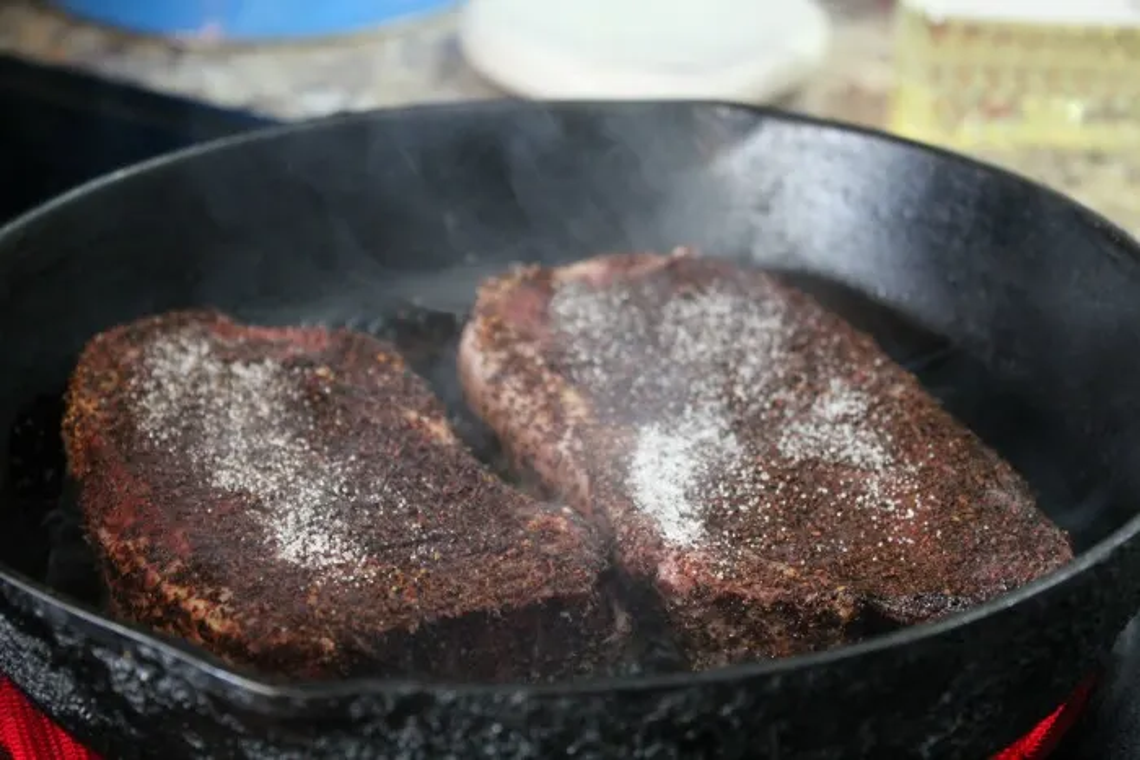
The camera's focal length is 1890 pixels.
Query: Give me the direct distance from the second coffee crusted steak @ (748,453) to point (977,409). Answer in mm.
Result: 78mm
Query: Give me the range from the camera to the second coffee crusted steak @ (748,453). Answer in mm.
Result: 432mm
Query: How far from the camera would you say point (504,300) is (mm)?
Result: 479mm
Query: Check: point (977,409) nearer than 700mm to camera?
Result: yep
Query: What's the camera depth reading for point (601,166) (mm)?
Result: 533mm
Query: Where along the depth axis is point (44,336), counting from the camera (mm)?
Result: 463mm
